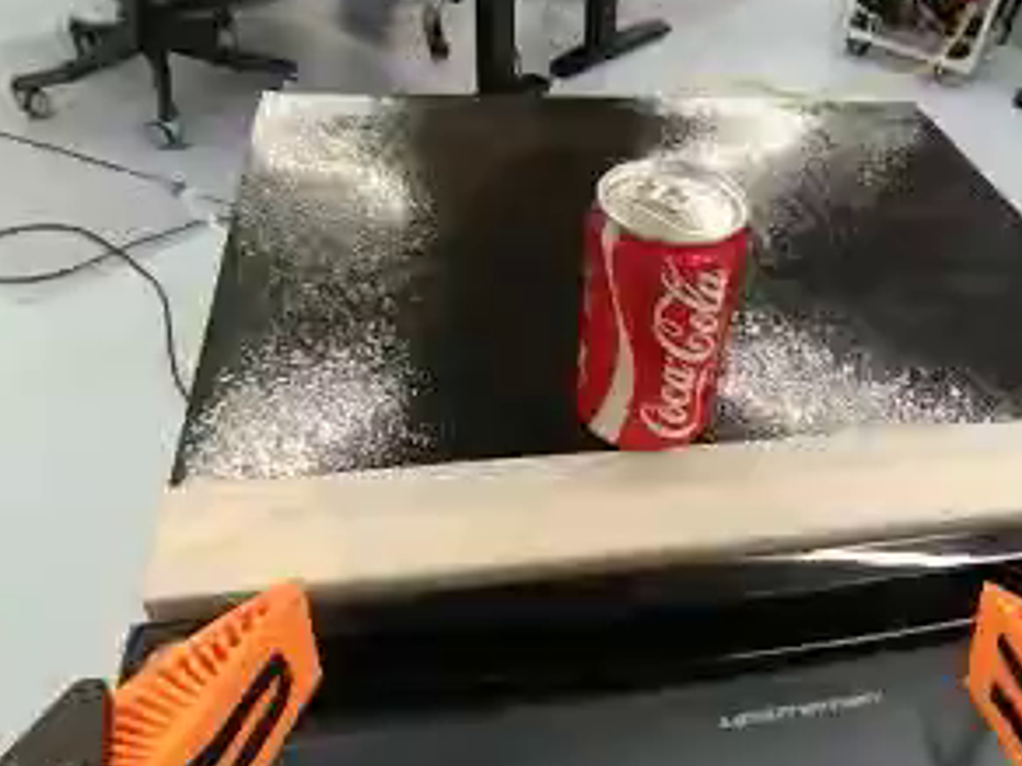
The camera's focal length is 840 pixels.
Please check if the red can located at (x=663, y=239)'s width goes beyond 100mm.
no
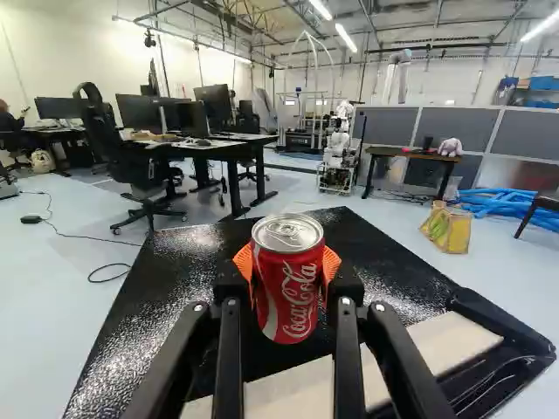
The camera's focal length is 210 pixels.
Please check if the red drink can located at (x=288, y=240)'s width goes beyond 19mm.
yes
